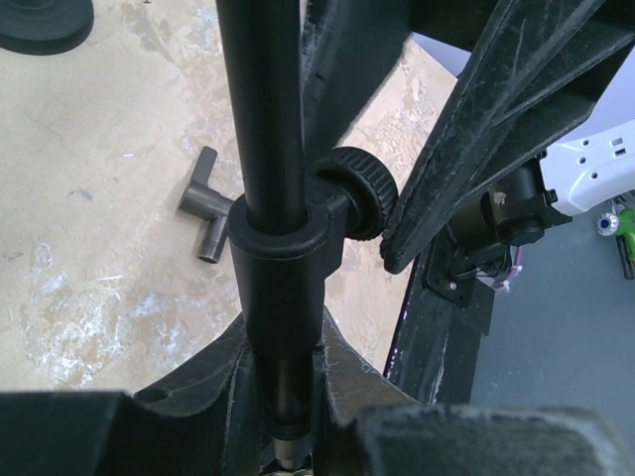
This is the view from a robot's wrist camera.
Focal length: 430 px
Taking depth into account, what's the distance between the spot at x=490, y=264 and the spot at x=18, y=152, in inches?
about 20.3 inches
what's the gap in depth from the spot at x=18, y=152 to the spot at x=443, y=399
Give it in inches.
about 4.8 inches
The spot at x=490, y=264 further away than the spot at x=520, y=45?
yes
